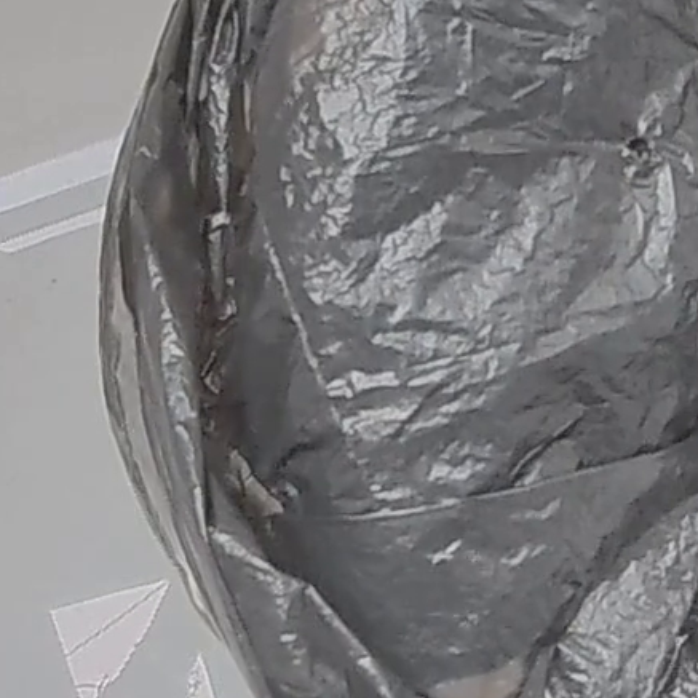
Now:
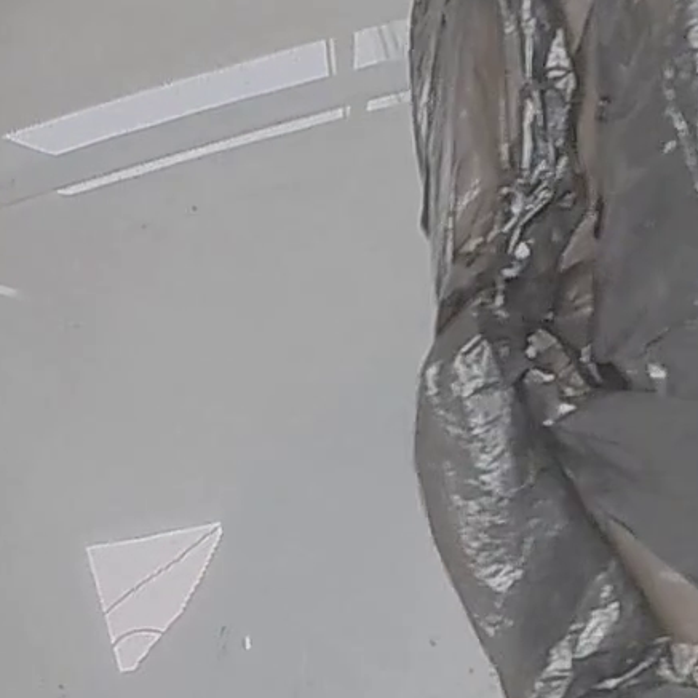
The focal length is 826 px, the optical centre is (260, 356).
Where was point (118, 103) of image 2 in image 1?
out of view
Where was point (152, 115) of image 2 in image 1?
[13, 194]
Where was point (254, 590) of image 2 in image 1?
[127, 646]
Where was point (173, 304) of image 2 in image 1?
[37, 374]
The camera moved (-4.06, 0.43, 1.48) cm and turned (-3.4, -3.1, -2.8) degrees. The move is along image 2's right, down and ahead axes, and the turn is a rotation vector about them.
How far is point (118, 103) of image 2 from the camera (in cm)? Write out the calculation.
In image 1: out of view, so can't triangulate
Depth ≈ 34.3 cm
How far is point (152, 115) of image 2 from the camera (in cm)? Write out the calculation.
In image 1: (13, 194)
Lens distortion: too large to triangulate
Depth ≈ 34.1 cm
